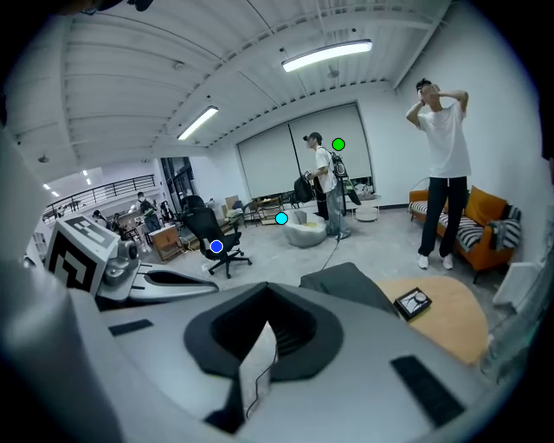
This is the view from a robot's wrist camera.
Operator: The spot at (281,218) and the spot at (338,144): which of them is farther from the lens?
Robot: The spot at (338,144) is the farther one.
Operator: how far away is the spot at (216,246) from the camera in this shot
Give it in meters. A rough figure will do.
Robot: The camera is 1.5 m from the spot at (216,246).
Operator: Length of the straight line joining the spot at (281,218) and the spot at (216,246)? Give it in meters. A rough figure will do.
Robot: They're about 1.1 m apart.
